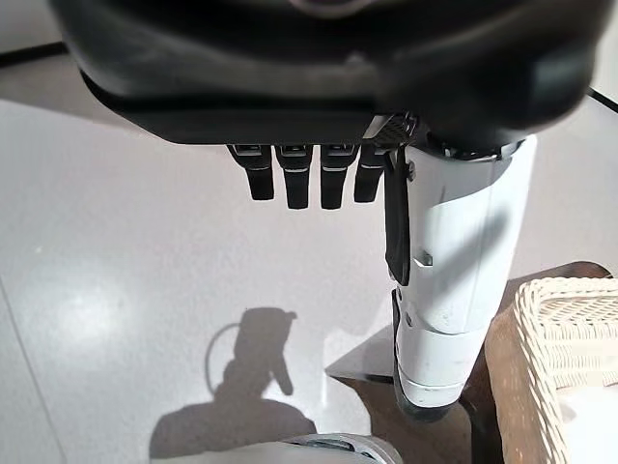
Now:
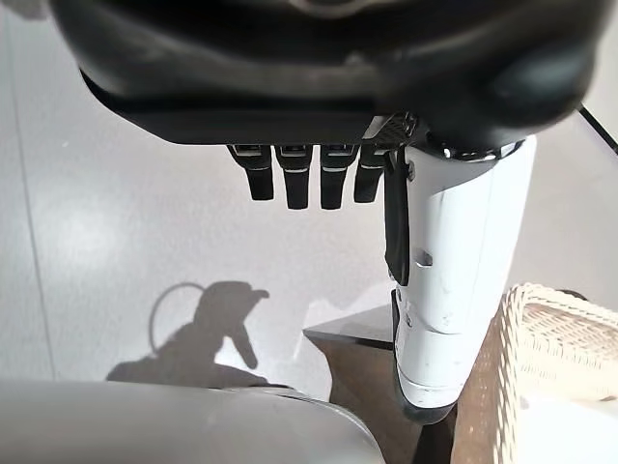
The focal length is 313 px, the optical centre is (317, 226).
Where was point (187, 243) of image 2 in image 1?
[184, 314]
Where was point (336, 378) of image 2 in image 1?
[373, 411]
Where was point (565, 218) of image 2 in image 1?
[556, 175]
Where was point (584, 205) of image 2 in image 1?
[571, 155]
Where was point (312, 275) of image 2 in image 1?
[319, 309]
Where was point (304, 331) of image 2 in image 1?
[326, 370]
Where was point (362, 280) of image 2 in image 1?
[371, 299]
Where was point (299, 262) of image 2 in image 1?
[303, 299]
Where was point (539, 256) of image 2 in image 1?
[542, 220]
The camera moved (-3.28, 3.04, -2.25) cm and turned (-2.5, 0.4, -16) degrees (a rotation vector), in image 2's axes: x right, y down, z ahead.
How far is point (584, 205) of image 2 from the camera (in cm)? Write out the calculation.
In image 1: (571, 155)
Lens distortion: small
Corrected for the turn = (571, 155) rotated by (2.5, -0.4, 16) degrees = (580, 214)
Parallax in y = 214 - 205 = 9 px, too small to triangulate
Estimated depth ≈ 100.0 cm
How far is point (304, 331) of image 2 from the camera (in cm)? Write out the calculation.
In image 1: (326, 370)
Lens distortion: small
Corrected for the turn = (326, 370) rotated by (2.5, -0.4, 16) degrees = (286, 351)
Parallax in y = 351 - 331 = 20 px
Pixels from centre = 351 - 226 = 125 px
Depth = (focal length · move down - pixels from centre · move ahead) / parallax = (313 · 3.04 - 125 · (-2.25)) / 20 = (951.52 - (-281.25)) / 20 = 1232.77 / 20 = 61.6 cm
